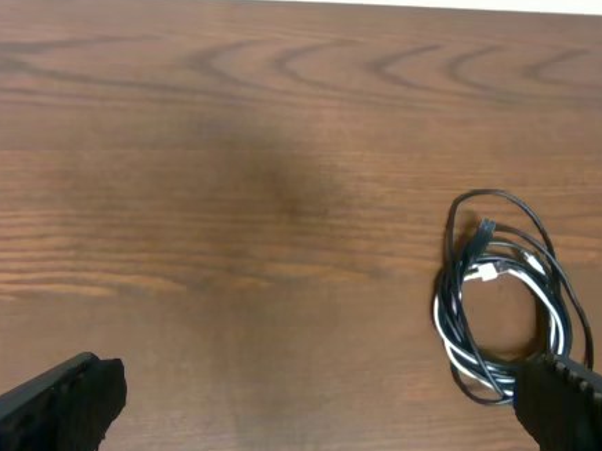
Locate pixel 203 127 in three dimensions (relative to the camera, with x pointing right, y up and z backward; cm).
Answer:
(-9.8, 9.9, -45.8)

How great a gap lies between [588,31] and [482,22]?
0.154 meters

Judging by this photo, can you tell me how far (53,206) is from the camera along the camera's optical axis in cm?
41.1

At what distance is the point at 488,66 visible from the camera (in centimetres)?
53.0

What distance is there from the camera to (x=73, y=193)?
0.418 meters

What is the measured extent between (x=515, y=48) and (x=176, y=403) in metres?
0.551

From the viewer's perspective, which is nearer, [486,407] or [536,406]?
[536,406]

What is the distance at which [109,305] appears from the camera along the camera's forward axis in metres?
0.382

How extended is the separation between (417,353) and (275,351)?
124 mm

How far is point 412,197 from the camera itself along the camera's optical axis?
0.450 meters

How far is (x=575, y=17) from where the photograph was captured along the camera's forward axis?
0.583m

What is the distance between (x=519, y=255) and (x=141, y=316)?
356 mm

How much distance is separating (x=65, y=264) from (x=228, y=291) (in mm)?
140

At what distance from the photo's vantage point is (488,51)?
1.775 feet

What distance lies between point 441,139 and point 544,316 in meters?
0.208

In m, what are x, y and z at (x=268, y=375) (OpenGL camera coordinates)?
(-0.026, -0.124, -0.372)

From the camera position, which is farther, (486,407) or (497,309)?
(497,309)

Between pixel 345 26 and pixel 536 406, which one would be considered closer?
pixel 536 406

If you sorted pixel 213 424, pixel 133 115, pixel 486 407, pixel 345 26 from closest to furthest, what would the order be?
pixel 213 424 → pixel 486 407 → pixel 133 115 → pixel 345 26

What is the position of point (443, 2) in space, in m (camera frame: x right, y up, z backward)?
(0.182, 0.284, -0.557)

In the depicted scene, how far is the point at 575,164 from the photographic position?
19.17 inches

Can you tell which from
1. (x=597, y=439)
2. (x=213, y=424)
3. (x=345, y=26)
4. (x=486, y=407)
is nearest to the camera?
(x=597, y=439)

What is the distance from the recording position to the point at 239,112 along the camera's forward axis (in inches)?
18.48
